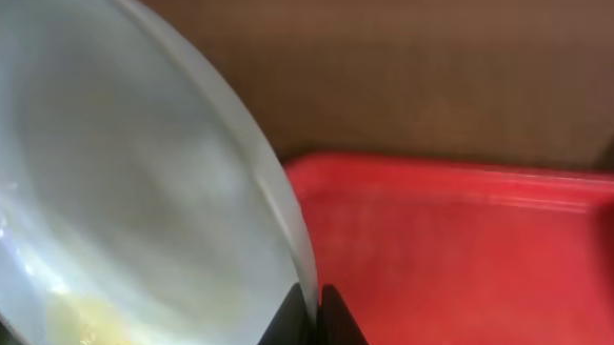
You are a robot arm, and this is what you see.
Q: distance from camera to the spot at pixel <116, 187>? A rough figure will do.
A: 12 centimeters
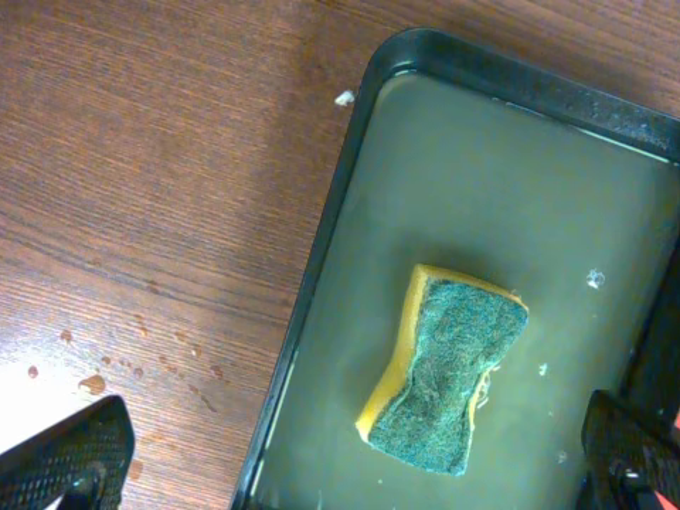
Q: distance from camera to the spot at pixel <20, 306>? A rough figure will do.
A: 24 centimeters
